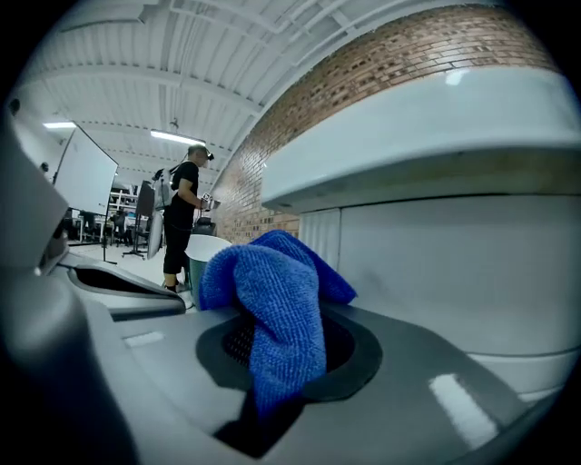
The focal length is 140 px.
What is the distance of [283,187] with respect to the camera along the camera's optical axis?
9.8cm

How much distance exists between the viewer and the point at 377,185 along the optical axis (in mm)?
68

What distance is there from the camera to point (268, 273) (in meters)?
0.063

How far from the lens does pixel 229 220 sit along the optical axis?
209.5 cm

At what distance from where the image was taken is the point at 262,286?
61 millimetres

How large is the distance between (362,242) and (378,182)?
48mm

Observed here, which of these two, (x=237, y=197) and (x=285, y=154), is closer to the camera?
(x=285, y=154)

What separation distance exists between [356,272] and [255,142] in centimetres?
201.8

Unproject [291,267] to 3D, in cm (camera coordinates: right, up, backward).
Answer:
(0.0, -1.9, -6.6)

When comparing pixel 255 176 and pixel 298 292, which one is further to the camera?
pixel 255 176

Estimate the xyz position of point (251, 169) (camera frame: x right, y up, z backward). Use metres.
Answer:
(-0.511, 0.749, -1.590)

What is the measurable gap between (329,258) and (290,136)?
117.2 centimetres

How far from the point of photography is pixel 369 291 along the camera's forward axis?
0.284 feet

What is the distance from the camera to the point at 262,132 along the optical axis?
1482mm

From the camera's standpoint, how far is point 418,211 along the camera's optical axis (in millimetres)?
67

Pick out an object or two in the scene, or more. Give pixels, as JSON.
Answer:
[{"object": "cloth", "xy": [274, 313]}]

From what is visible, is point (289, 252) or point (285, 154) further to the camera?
point (285, 154)

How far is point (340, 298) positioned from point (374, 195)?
0.238 ft
